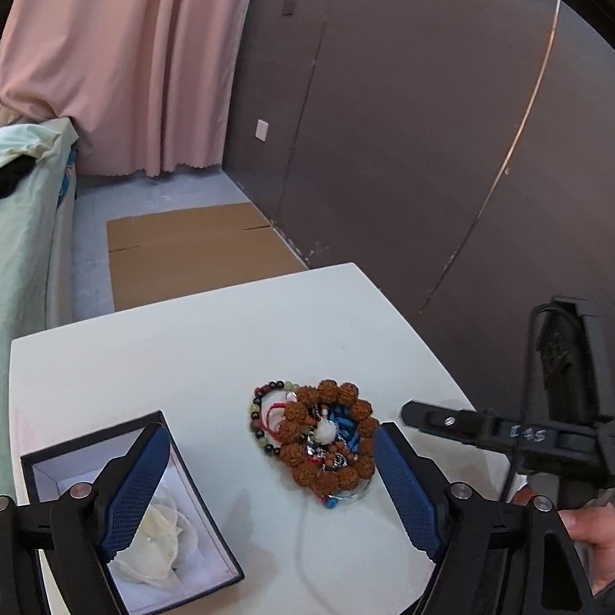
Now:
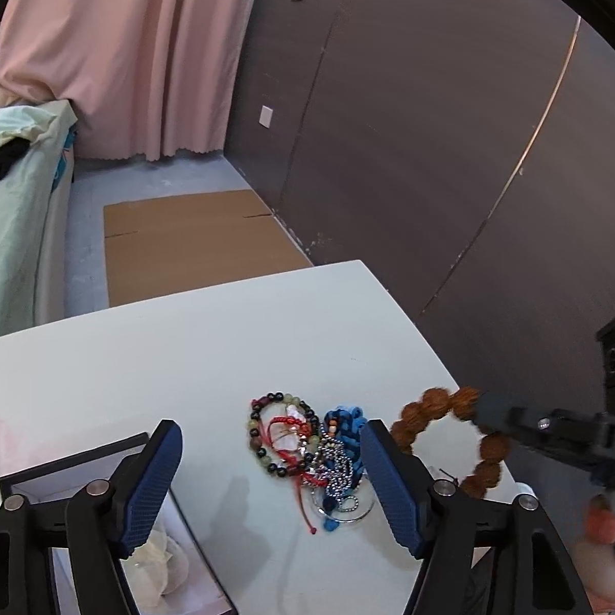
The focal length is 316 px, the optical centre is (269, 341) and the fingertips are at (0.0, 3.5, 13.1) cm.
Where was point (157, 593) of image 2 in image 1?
[167, 565]
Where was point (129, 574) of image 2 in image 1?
[139, 551]
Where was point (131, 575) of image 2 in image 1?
[142, 550]
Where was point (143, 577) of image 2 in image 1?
[154, 551]
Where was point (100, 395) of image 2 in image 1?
[111, 386]
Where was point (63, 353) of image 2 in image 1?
[77, 350]
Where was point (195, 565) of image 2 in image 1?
[204, 538]
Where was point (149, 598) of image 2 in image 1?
[159, 571]
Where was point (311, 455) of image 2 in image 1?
[309, 436]
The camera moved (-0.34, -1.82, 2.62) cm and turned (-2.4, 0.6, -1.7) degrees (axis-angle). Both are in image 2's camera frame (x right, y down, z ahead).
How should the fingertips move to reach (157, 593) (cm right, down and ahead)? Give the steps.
In image 1: (167, 565)
Lens distortion: too large to triangulate
Depth: about 13.5 cm
Right of the camera: about -6.7 cm
Down from the camera: about 15.1 cm
From the fingertips = (right, down, depth) - fingertips = (-6.7, 15.1, 13.5) - (0.0, 3.5, 13.1) = (-6.7, 11.6, 0.4) cm
Is that point where the fingertips would close? no
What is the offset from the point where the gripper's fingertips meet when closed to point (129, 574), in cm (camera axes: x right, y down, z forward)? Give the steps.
In image 1: (139, 551)
Lens distortion: too large to triangulate
Depth: about 13.8 cm
Right of the camera: about -8.5 cm
Down from the camera: about 14.1 cm
From the fingertips = (right, down, depth) - fingertips = (-8.5, 14.1, 13.8) - (0.0, 3.5, 13.1) = (-8.5, 10.6, 0.7) cm
Is that point where the fingertips would close? no
